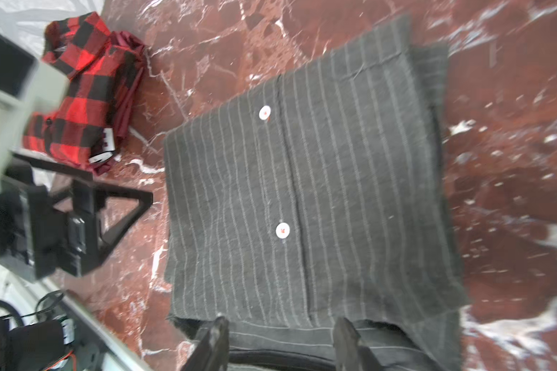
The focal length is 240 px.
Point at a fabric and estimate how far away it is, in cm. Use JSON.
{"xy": [333, 168], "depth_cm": 18.8}
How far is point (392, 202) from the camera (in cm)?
16.6
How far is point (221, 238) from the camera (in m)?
0.231
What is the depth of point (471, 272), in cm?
17.2
